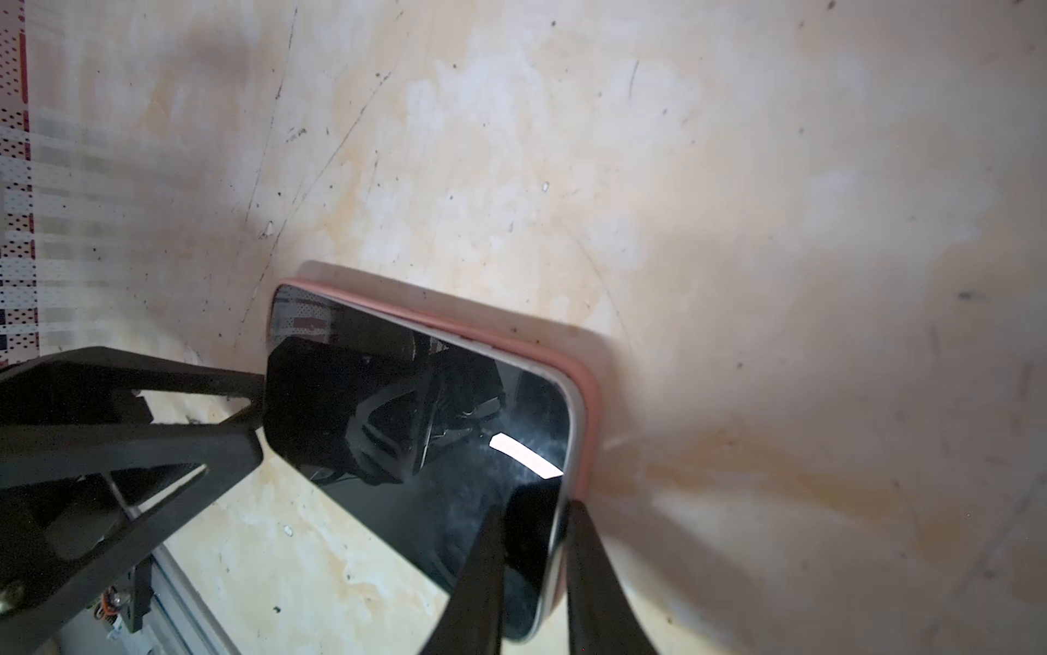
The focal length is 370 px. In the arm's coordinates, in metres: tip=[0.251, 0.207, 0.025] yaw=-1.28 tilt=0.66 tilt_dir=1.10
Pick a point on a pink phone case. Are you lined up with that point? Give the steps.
Pink phone case: at (589, 409)
Where the gripper would land if lowered straight down: (530, 524)
Offset right in the image ≈ 0.011 m
Offset up in the image ≈ 0.027 m
Image right, in the arm's axes = (cos(yaw), sin(yaw)) = (cos(-1.28), sin(-1.28)) = (0.287, -0.958)
Image up, in the arm's axes = (-sin(yaw), cos(yaw)) = (0.958, 0.287)
Move = offset right × image right + offset up × image up = 0.011 × (0.287, -0.958) + 0.027 × (0.958, 0.287) = (0.029, -0.003) m
New position = tip + move = (0.251, 0.207) + (0.029, -0.003) = (0.280, 0.204) m
Length of the move = √(0.029² + (-0.003)²) = 0.029 m
Lined up (within 0.02 m)? 0.029 ≥ 0.02, so no
